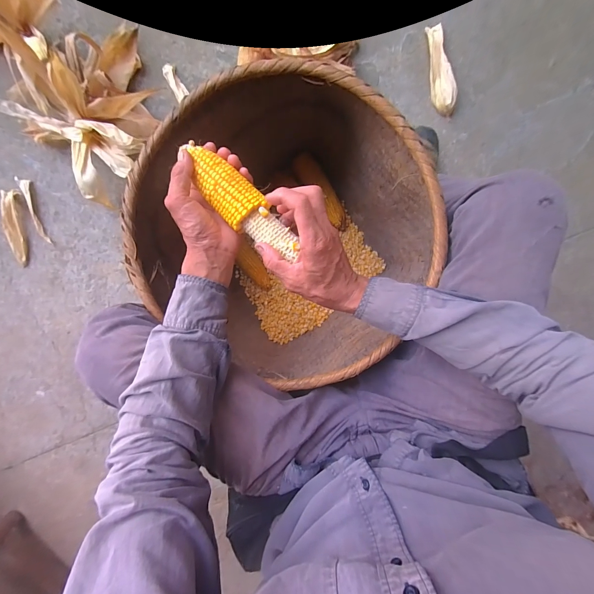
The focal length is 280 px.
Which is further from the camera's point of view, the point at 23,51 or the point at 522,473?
the point at 23,51

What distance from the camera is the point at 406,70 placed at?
74.3 centimetres

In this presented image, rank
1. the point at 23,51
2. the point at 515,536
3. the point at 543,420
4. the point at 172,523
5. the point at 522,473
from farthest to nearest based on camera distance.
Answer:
the point at 23,51
the point at 522,473
the point at 543,420
the point at 172,523
the point at 515,536

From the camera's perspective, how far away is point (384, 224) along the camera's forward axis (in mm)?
660

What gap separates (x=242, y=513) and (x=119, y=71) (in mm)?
1037

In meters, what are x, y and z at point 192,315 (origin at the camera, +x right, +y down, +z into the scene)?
(-0.119, 0.021, 0.314)

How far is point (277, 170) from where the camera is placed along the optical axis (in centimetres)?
72.3

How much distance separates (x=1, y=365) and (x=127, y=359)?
88.1cm

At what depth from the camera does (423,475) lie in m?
0.306

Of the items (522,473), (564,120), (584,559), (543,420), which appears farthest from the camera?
(564,120)

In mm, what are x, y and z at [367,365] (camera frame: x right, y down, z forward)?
(105, 102, 410)

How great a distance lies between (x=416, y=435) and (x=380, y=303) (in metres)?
0.191

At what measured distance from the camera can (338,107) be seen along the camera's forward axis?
536 mm

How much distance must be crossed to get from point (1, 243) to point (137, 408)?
92.1 cm

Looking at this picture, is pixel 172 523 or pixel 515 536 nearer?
pixel 515 536

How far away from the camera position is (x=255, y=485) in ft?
1.251

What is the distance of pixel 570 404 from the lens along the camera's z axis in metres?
0.251

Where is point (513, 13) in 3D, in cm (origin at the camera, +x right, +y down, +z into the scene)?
(56.5, -73.8, 71.7)

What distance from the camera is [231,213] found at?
0.327m

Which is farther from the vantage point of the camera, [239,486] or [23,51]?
[23,51]

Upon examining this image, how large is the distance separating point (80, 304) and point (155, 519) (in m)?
0.797

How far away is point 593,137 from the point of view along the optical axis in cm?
76.1

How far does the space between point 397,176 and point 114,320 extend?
48.7 cm
